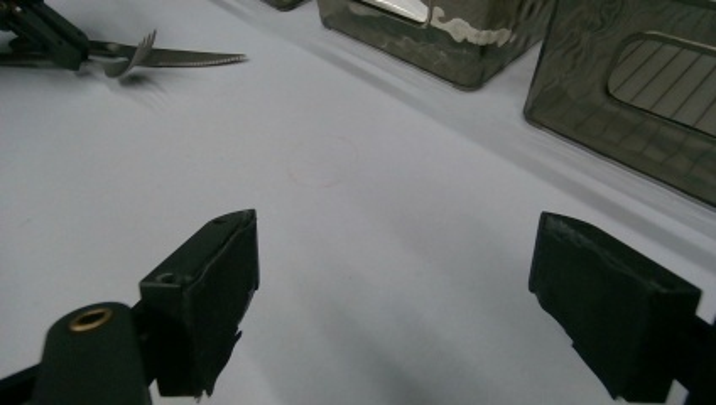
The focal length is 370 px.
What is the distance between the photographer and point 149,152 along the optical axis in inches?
8.82

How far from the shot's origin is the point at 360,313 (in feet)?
0.48

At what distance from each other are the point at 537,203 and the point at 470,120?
64 millimetres

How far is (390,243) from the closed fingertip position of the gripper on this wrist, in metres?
0.05

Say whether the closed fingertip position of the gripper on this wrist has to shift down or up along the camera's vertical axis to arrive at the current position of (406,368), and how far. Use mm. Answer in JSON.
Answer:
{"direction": "down", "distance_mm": 53}

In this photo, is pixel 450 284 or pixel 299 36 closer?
pixel 450 284

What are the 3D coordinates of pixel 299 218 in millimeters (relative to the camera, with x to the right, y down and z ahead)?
(-28, 8, 179)

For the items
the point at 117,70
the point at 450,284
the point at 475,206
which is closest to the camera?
the point at 450,284

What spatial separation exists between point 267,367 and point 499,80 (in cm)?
20.3

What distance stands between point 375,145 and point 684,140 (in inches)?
5.32

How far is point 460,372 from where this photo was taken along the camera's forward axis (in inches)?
5.04

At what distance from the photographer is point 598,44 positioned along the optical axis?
0.15 meters

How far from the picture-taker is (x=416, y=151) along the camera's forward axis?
0.647ft

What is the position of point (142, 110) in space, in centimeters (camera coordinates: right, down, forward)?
(-14.9, -6.4, 25.3)

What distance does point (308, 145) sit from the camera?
0.690 ft

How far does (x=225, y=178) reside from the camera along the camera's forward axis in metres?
0.20

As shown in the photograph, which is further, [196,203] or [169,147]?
[169,147]

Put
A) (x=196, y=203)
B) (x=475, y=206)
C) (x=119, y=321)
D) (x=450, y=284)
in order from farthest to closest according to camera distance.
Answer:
(x=196, y=203)
(x=475, y=206)
(x=450, y=284)
(x=119, y=321)

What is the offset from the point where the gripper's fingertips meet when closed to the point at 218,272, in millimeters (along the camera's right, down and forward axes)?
(-37, 8, -38)

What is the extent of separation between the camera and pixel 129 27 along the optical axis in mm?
337

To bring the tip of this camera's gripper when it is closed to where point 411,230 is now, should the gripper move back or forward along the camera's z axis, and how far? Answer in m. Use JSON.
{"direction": "forward", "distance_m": 0.054}

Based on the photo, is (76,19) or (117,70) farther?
(76,19)

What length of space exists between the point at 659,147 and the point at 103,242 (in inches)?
10.39

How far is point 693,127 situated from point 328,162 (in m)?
0.16

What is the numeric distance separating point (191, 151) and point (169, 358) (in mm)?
178

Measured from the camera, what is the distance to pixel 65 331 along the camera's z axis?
0.194ft

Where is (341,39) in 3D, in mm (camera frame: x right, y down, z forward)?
(-12, -124, 278)
